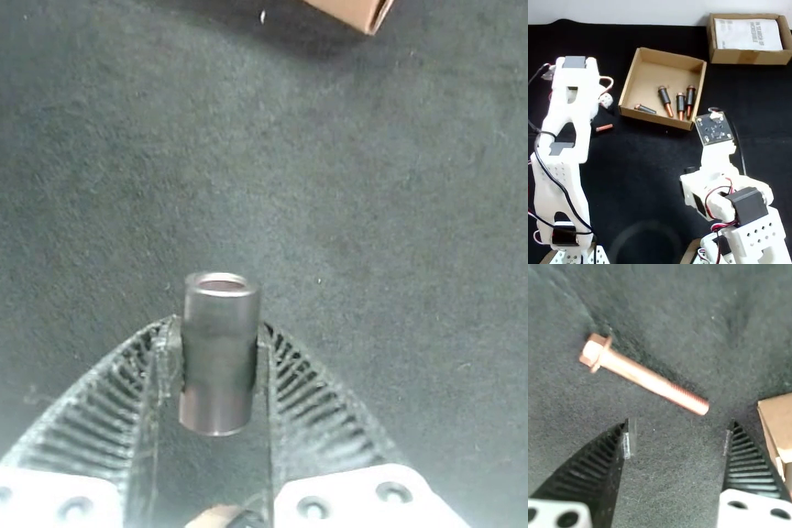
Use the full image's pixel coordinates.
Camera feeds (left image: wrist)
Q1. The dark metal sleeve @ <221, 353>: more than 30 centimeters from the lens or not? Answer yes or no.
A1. no

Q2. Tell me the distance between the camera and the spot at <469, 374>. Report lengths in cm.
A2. 22.7 centimeters

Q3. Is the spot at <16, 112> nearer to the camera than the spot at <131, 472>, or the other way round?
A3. the spot at <131, 472>

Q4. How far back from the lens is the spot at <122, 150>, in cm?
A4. 23.6 centimeters

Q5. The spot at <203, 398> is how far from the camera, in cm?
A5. 12.4 centimeters

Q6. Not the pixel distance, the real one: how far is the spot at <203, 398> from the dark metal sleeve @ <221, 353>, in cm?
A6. 1.3 centimeters

